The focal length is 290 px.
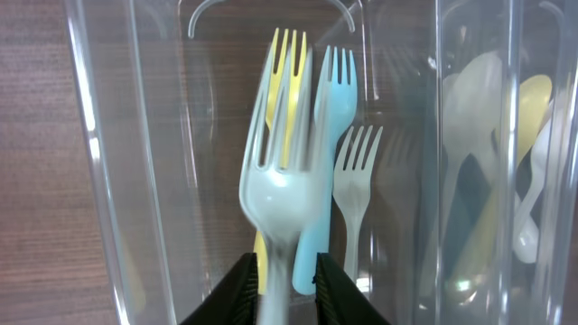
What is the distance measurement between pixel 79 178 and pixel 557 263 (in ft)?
1.151

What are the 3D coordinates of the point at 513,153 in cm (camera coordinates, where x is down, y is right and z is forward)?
(-0.6, 15.1, 19.6)

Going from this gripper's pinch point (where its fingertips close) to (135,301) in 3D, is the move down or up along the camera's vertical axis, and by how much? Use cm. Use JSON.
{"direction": "down", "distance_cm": 5.5}

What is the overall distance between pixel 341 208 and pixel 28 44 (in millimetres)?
205

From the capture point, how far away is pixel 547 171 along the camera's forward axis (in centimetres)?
20.9

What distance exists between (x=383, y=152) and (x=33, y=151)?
0.694ft

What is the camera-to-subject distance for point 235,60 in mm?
175

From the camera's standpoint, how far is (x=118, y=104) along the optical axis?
0.169m

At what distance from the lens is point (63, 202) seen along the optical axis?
0.172 meters

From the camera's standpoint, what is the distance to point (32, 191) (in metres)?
0.169

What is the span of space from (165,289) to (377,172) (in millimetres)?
159

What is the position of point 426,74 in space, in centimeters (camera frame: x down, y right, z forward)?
(-5.9, 9.1, 19.4)

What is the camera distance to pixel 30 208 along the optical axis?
170 mm

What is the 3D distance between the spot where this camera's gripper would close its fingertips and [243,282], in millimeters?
26

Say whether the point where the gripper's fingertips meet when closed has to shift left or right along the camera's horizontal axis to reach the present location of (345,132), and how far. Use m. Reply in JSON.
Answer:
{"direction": "right", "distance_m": 0.037}

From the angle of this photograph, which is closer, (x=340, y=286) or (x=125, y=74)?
(x=340, y=286)

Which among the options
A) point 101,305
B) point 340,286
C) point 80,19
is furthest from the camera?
point 101,305

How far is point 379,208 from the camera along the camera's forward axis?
0.662 feet

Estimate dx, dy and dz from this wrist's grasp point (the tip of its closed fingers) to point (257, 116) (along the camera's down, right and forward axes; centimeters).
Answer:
(-6.2, -1.8, 8.0)

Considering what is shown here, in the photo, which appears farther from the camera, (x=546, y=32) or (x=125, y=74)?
(x=546, y=32)

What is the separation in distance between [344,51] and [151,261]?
179 millimetres

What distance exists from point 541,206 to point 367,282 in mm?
145

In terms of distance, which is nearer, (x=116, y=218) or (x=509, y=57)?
(x=116, y=218)

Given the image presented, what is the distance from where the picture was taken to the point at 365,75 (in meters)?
0.188

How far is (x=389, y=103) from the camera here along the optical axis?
193 mm

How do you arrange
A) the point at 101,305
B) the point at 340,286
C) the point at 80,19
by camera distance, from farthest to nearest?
the point at 101,305
the point at 80,19
the point at 340,286

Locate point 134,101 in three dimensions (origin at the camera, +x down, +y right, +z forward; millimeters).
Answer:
(-36, -91, 170)
